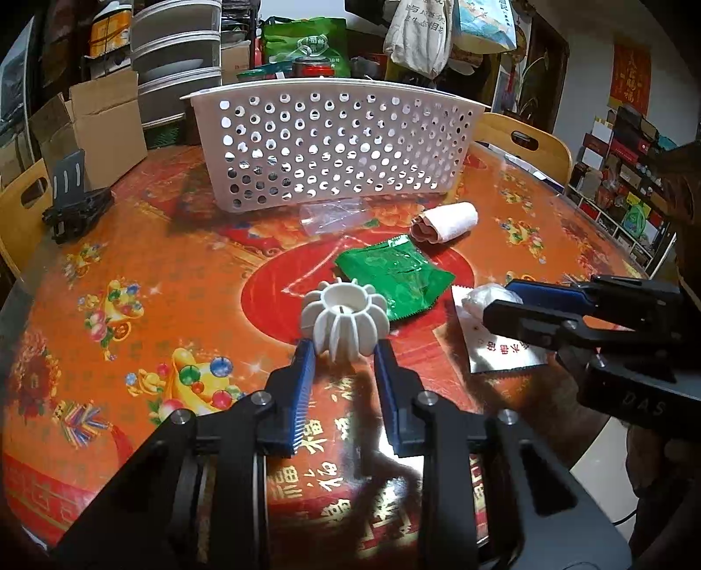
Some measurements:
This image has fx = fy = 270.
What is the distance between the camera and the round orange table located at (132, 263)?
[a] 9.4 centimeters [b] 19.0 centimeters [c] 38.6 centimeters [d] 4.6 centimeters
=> [b]
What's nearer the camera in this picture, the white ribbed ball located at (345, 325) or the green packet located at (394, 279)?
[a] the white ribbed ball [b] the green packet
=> [a]
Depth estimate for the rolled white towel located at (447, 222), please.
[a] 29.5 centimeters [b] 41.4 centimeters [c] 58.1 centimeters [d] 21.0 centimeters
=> [d]
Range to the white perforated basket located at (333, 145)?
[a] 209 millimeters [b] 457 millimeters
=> [a]
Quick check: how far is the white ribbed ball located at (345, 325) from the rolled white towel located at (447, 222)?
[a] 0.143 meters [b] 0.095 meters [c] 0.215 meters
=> [a]
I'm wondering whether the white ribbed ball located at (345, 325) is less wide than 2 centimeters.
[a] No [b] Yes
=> [a]
